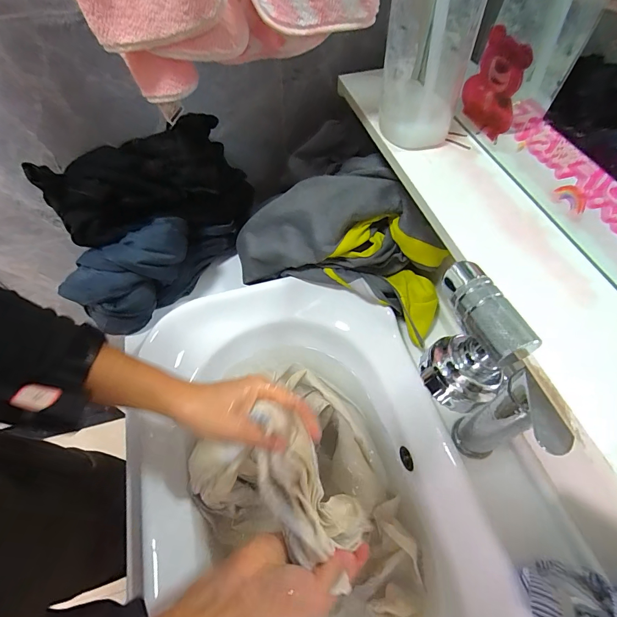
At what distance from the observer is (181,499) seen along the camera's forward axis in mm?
405

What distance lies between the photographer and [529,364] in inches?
10.18

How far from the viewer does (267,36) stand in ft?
1.10

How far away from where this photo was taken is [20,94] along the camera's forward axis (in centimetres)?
44.7

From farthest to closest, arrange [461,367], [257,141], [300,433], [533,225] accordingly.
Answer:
1. [257,141]
2. [300,433]
3. [533,225]
4. [461,367]

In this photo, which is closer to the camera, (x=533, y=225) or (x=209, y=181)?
(x=533, y=225)

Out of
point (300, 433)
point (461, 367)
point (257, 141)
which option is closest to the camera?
point (461, 367)

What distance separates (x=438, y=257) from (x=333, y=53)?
12.39 inches

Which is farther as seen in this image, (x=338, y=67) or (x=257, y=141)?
(x=257, y=141)

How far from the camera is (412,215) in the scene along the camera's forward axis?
0.43 m

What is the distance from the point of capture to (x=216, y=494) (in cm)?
40.0

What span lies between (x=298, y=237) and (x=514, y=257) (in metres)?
0.26

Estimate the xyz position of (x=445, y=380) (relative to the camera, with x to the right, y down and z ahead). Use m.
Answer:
(0.087, 0.046, 0.227)

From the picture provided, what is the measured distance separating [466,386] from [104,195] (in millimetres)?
455

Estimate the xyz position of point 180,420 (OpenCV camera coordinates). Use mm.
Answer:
(-123, 108, 346)

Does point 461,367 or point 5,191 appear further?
point 5,191

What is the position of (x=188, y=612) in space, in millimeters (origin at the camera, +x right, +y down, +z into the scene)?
(-89, 227, 267)

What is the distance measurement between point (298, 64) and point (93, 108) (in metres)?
0.29

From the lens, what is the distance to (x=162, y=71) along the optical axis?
1.095ft

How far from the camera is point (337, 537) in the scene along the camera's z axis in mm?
355

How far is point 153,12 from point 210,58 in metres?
0.05

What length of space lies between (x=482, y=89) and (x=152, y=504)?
1.838ft

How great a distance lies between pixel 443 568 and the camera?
40.0 centimetres
